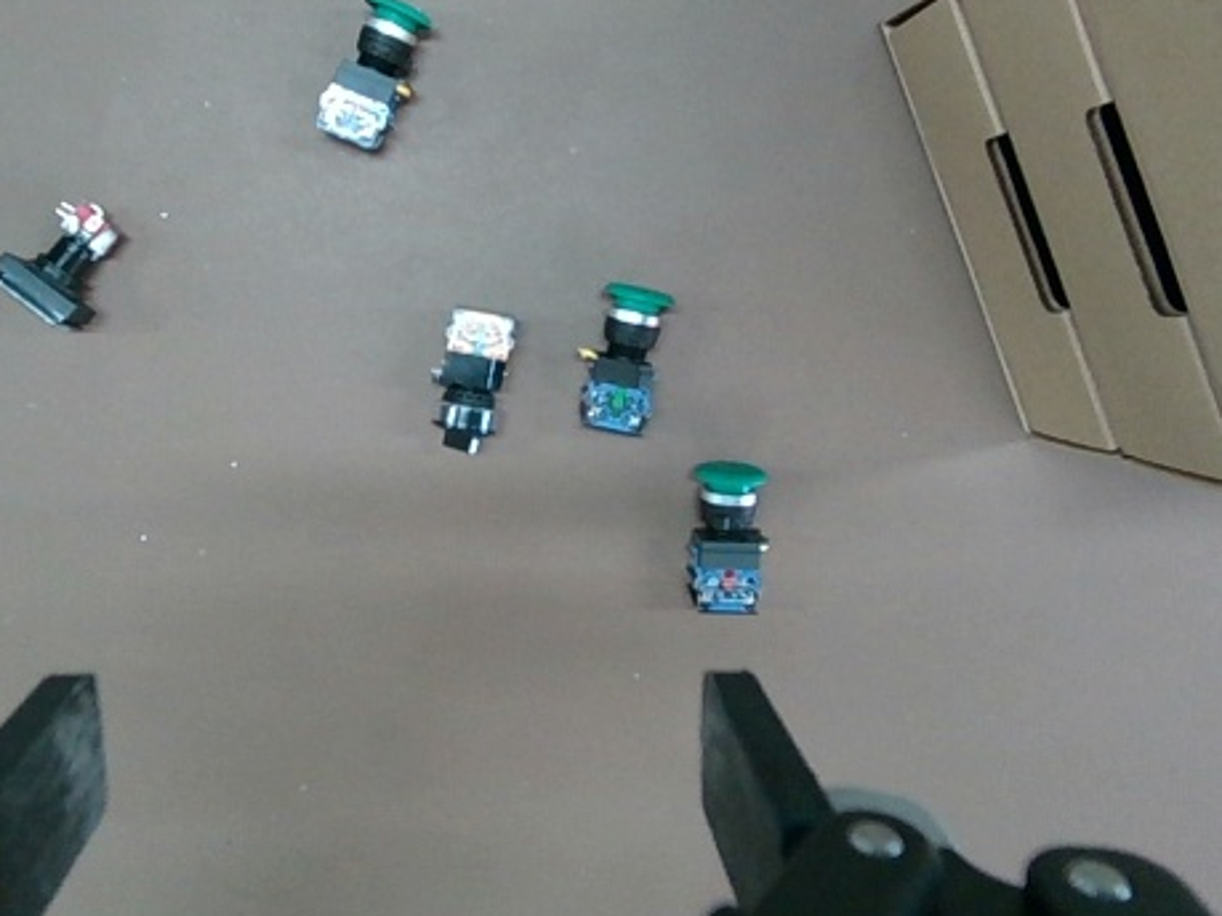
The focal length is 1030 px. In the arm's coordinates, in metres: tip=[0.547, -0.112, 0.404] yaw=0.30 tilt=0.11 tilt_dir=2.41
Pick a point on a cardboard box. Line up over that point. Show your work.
Cardboard box: at (1156, 174)
Going straight down, the gripper lands at: (485, 434)
Error right in the picture: about 0.259 m
Error up in the picture: about 0.113 m
Picture right, in the arm's axes = (cos(yaw), sin(yaw)) = (cos(0.30), sin(0.30)) = (0.955, 0.296)
Picture up, in the arm's axes = (-sin(yaw), cos(yaw)) = (-0.296, 0.955)
Move = error right * picture right + error up * picture up = 0.259 * (0.955, 0.296) + 0.113 * (-0.296, 0.955) = (0.214, 0.185) m
Target = tip + move = (0.547, -0.112) + (0.214, 0.185) = (0.761, 0.073) m
Distance to move = sqrt(0.214^2 + 0.185^2) = 0.283 m
Already lined up (within 0.02 m)? 0.283 >= 0.02, so no
